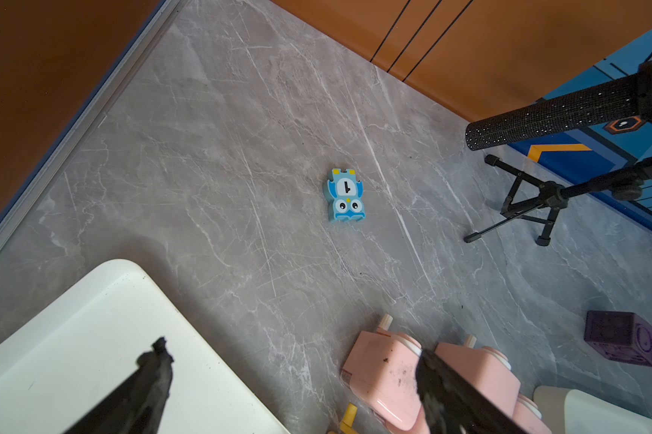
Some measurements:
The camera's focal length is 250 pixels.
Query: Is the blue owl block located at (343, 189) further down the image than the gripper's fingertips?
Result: No.
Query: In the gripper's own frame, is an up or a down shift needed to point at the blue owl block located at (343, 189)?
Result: Move down.
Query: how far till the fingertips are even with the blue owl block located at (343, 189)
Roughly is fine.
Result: Something like 27 centimetres.
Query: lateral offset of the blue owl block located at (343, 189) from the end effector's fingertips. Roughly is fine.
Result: Estimate: 6 centimetres to the right.
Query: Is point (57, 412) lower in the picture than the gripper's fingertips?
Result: Yes.
